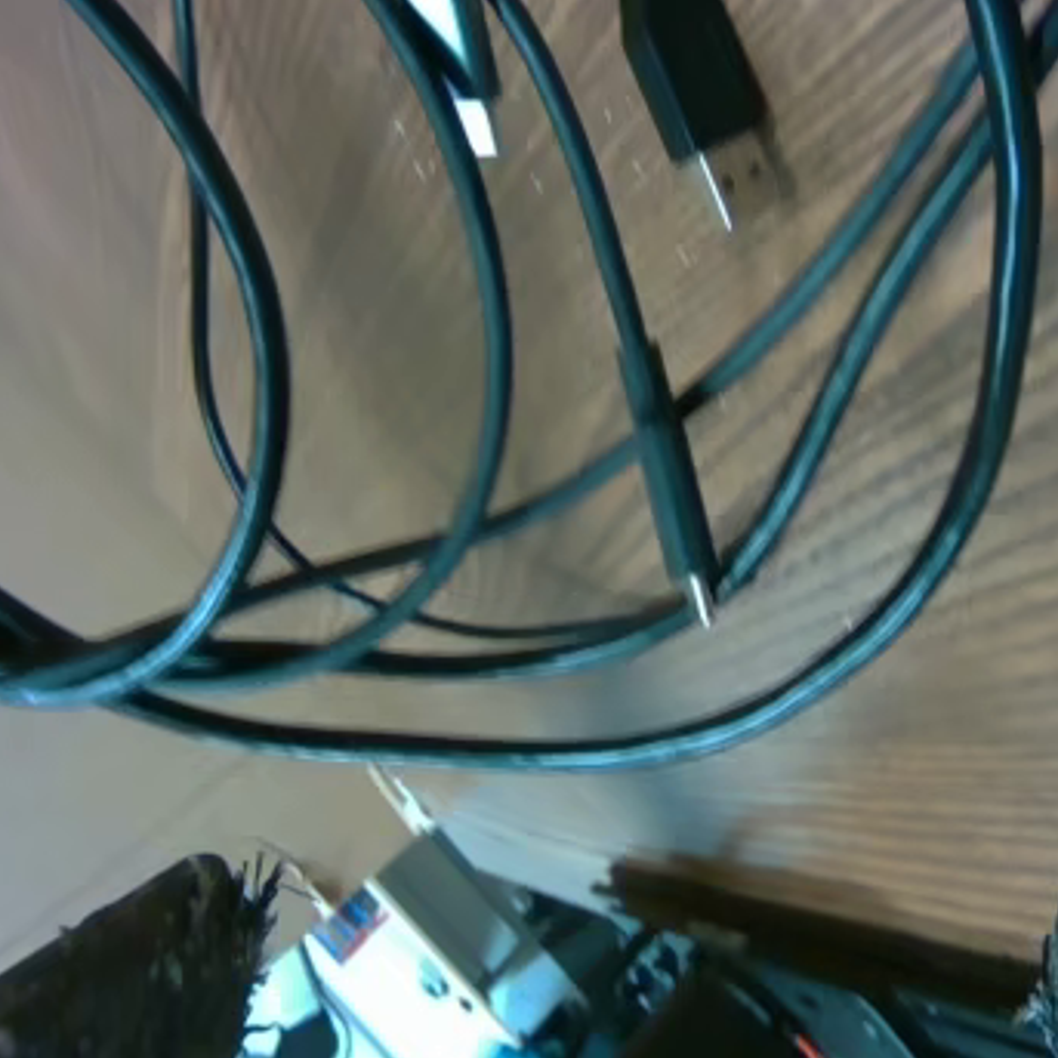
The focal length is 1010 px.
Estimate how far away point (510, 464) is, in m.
0.316
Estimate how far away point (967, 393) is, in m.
0.175
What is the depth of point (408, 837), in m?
0.912
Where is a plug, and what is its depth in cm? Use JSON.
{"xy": [720, 75], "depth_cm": 16.2}
